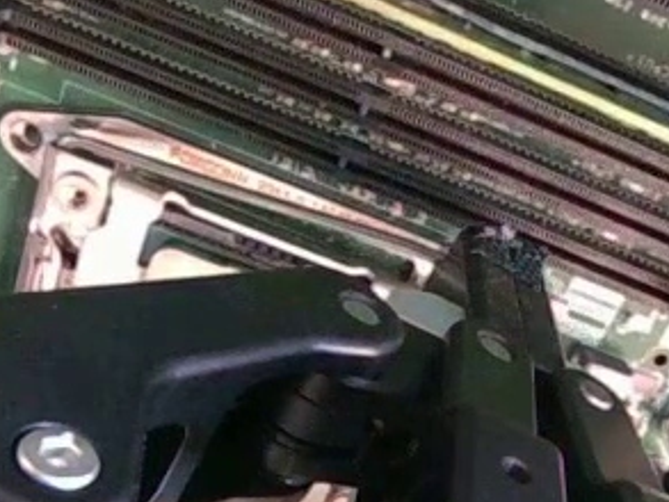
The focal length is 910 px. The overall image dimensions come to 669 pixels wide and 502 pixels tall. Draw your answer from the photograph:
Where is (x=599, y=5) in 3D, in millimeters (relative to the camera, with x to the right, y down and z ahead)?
(44, -40, 150)

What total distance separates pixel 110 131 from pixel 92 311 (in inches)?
3.09

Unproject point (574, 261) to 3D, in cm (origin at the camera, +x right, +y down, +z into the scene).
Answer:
(4.4, 0.2, 16.2)

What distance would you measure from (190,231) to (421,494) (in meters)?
0.09

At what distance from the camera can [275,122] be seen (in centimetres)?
15.8

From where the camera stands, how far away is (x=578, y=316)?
17.2 cm

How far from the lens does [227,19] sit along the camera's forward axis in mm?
155

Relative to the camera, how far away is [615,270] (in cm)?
16.1

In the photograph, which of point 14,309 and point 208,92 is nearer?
point 14,309

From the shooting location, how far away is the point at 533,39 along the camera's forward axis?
14.9 centimetres

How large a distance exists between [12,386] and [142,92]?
0.09 meters

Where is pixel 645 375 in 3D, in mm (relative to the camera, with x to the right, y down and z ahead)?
(62, 25, 175)

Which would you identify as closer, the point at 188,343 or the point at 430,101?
the point at 188,343

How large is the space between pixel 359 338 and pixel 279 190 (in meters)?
0.06

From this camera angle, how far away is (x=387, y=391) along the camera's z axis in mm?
109

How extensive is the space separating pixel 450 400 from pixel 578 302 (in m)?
0.08

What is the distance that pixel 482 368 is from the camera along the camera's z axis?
11.2cm

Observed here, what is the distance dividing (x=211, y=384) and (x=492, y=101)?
0.08 metres

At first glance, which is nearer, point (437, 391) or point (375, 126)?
point (437, 391)

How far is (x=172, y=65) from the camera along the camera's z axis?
160 millimetres

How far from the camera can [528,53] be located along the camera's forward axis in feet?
0.43

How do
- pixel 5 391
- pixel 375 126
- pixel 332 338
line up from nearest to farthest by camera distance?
pixel 5 391
pixel 332 338
pixel 375 126

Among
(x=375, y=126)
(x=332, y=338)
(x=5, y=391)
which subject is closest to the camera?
(x=5, y=391)
